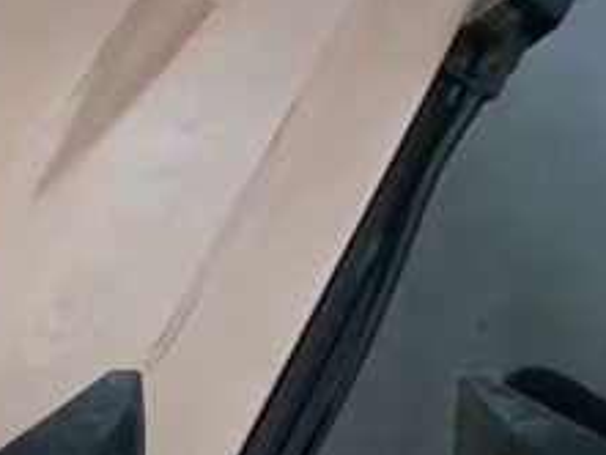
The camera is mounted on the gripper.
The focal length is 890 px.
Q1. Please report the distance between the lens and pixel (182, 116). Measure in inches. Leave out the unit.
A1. 14.9

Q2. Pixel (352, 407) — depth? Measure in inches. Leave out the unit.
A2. 48.9

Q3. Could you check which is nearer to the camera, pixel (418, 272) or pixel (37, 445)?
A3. pixel (37, 445)

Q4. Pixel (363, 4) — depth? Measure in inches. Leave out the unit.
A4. 16.5

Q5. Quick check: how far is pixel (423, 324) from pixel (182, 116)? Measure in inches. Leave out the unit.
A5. 38.1

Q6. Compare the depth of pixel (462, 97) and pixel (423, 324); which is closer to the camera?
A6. pixel (462, 97)

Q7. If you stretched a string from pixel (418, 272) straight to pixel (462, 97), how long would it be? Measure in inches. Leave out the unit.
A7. 36.0

